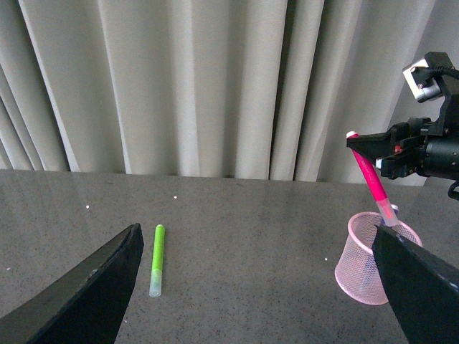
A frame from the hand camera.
wrist-cam vertical offset from the tool axis to the lime-green marker (millimeters; positive means up):
-255
distance camera to the lime-green marker (millimeters):
429
